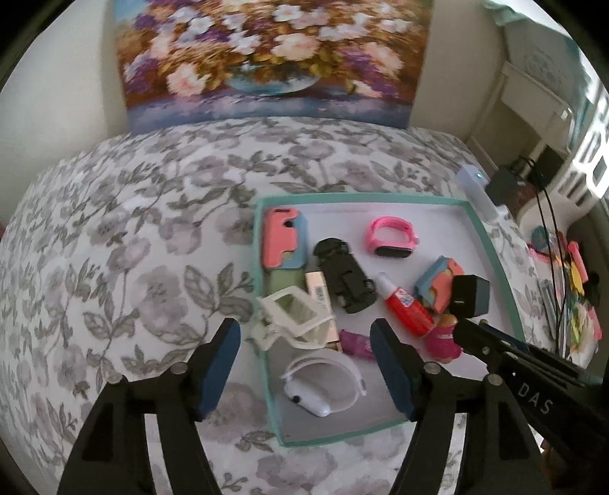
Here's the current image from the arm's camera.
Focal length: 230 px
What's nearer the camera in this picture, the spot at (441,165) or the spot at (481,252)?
The spot at (481,252)
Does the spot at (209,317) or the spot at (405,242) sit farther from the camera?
The spot at (405,242)
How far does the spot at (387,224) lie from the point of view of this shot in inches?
Around 10.4 inches
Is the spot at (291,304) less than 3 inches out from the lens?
Nope
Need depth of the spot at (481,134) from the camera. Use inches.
Around 17.0 inches
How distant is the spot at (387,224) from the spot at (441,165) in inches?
Around 9.2 inches
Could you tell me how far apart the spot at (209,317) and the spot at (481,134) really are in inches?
Around 29.1 inches
